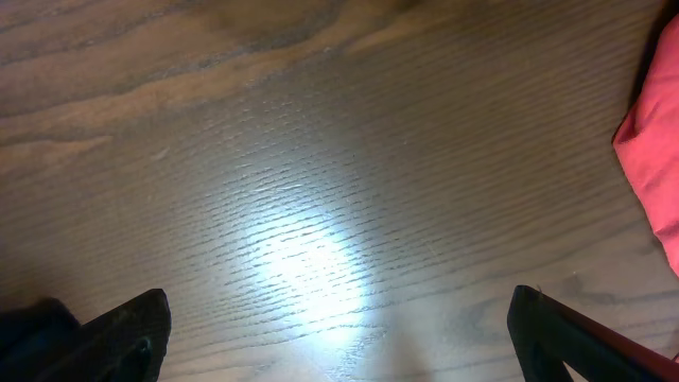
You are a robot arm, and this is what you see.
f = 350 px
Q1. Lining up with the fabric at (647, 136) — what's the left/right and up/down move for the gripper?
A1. right 176 millimeters; up 18 millimeters

